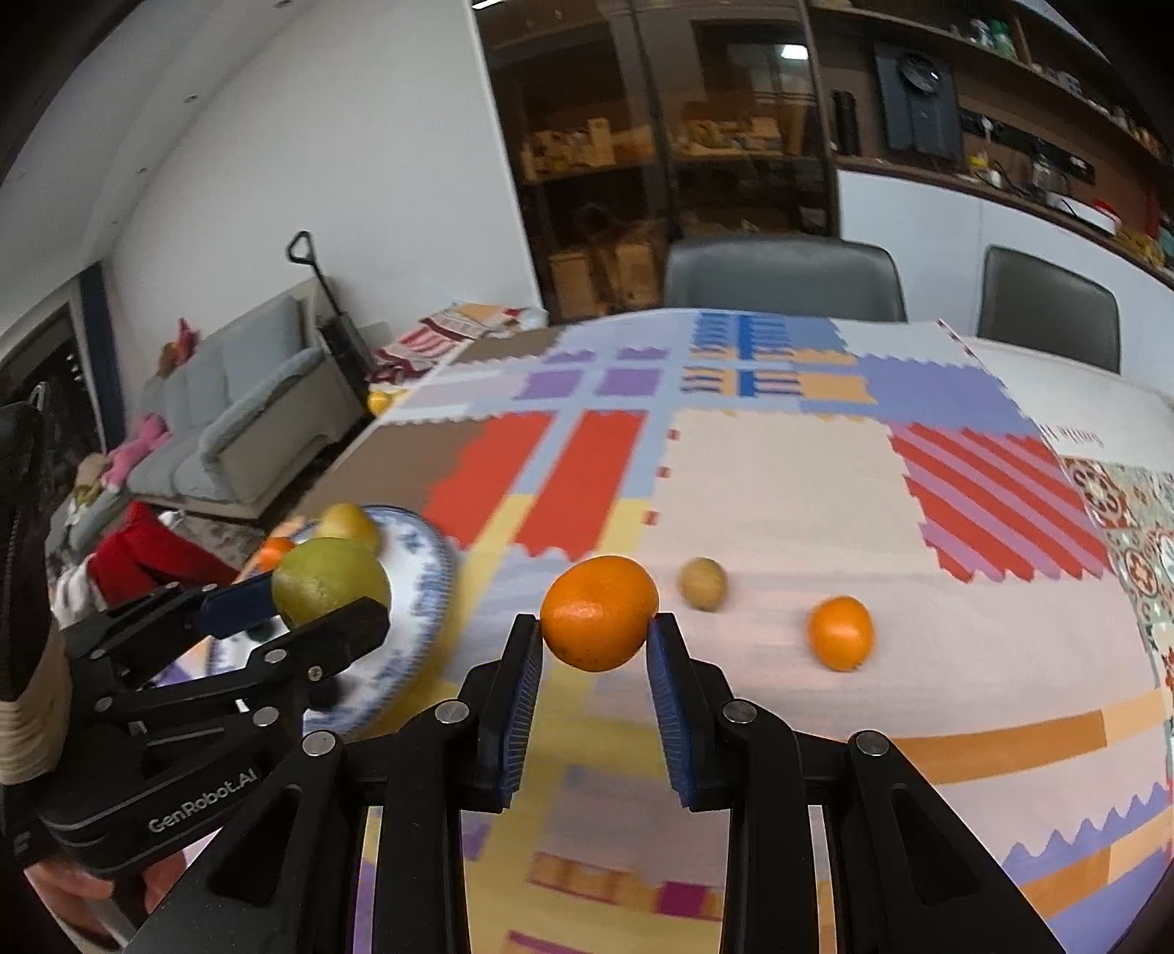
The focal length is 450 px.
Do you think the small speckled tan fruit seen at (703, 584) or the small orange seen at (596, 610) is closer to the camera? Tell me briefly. Going with the small orange.
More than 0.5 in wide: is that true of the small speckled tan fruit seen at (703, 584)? yes
